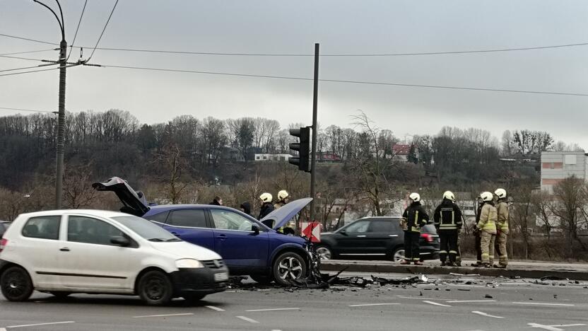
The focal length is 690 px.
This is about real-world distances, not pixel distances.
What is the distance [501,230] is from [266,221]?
7.18 m

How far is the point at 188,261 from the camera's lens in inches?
421

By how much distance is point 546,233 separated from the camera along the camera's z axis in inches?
2699

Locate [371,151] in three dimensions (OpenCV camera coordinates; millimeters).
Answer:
(5192, -925, 46625)

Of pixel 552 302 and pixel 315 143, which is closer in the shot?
pixel 552 302

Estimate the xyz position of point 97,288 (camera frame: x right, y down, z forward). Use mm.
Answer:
(-3056, 1911, 10828)

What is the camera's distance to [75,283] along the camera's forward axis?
10.9 meters

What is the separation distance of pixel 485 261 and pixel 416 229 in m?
1.98

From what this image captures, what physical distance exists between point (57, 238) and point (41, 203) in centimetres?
4686

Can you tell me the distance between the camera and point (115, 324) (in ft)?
29.6

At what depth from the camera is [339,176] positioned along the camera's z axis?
185ft

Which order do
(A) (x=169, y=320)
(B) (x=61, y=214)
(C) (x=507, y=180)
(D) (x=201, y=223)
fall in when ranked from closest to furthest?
(A) (x=169, y=320)
(B) (x=61, y=214)
(D) (x=201, y=223)
(C) (x=507, y=180)

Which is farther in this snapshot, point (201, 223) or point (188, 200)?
point (188, 200)

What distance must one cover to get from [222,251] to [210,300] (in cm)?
174

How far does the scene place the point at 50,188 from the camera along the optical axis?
53719 mm

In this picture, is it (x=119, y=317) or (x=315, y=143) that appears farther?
(x=315, y=143)

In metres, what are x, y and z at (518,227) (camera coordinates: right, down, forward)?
(21.51, 5.93, 66.62)

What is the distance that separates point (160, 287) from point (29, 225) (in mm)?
2571

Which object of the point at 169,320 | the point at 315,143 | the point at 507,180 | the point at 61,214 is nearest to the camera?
the point at 169,320

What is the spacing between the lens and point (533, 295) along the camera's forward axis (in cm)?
1334

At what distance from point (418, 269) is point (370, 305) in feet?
23.8

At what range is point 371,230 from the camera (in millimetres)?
22922

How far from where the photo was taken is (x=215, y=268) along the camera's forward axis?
11.0 meters
